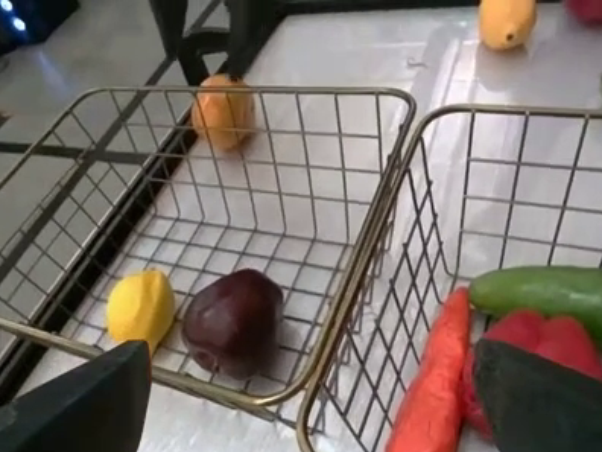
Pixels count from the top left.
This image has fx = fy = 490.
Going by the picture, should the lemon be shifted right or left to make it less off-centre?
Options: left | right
right
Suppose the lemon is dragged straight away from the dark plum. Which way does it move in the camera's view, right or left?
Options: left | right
left
